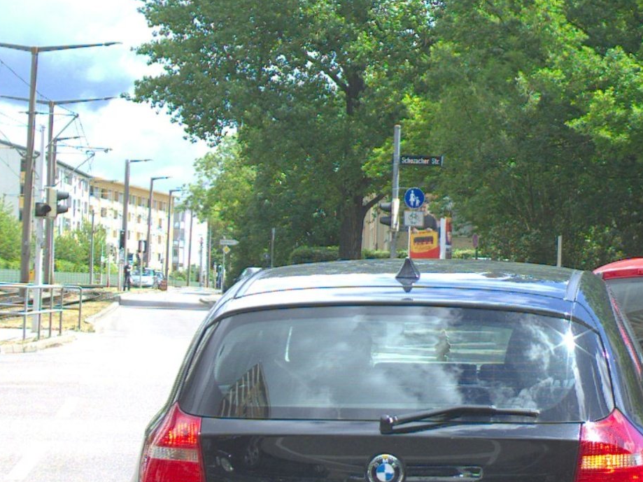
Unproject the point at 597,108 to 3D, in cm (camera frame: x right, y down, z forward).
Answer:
(549, -260, 4754)

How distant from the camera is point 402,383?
22.8 feet

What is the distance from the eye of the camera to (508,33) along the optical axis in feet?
173

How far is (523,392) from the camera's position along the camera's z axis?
6.89 m

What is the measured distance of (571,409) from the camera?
6.96m

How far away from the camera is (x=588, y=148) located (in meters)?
51.4

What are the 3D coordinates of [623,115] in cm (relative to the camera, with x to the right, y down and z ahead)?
(554, -228, 4389)

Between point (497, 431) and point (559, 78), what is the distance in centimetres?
3910

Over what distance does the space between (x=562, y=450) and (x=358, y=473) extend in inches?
21.3

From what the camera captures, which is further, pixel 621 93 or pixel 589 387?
pixel 621 93

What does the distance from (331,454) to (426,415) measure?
0.30 metres

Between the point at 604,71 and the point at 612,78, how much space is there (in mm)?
211

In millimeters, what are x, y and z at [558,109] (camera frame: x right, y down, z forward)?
(4589, -2523, 46373)

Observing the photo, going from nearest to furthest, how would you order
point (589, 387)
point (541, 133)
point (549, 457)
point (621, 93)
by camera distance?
point (549, 457) → point (589, 387) → point (621, 93) → point (541, 133)

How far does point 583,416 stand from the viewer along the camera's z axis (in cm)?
653

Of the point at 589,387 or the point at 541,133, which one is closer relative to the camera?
the point at 589,387

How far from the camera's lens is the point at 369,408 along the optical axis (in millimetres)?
6859

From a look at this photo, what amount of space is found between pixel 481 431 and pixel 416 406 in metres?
0.60

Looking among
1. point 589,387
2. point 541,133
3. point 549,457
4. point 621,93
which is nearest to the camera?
point 549,457

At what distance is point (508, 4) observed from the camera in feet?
176

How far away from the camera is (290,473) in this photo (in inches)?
248

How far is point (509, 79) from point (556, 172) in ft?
10.9
